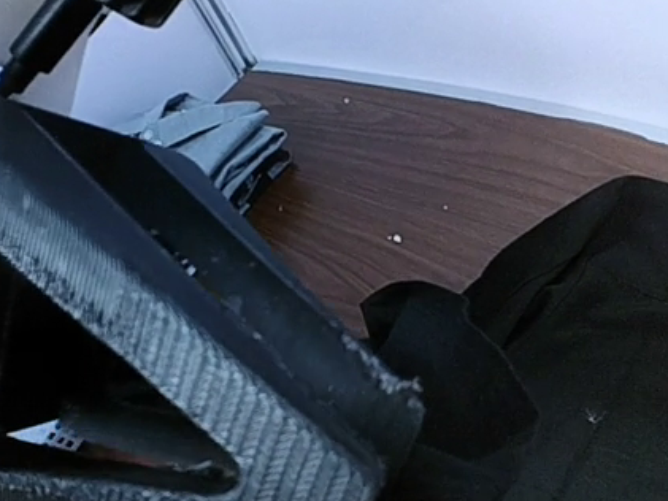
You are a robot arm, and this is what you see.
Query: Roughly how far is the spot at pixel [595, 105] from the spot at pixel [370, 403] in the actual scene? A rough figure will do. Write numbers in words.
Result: forty-seven centimetres
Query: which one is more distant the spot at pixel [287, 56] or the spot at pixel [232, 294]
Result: the spot at pixel [287, 56]
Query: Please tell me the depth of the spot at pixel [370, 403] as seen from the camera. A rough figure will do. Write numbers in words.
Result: seven centimetres
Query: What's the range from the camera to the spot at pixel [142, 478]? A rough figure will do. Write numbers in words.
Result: six centimetres
